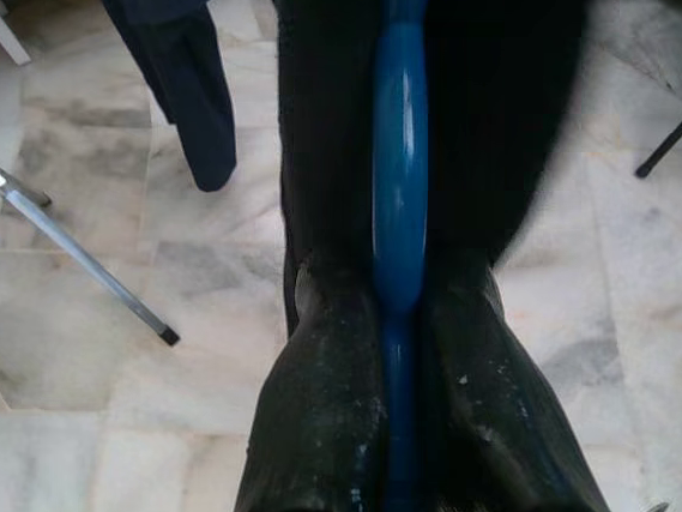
Does the spot at pixel column 84, row 113 sit beyond the 200 centimetres mark from the camera? Reply YES or NO.
Answer:
NO
Tell me the distance between the camera and the steel rack leg at column 77, row 250.
Answer:
73 centimetres
What's the z-distance of the spot at pixel column 98, row 200 from the camera?
Answer:
99 centimetres
How much farther from the viewer is the spot at pixel column 23, row 456 than the spot at pixel column 406, row 296?
Answer:
68 centimetres
what is distance between the spot at pixel column 98, row 200 and the steel rack leg at column 77, row 250
Answer:
30 centimetres
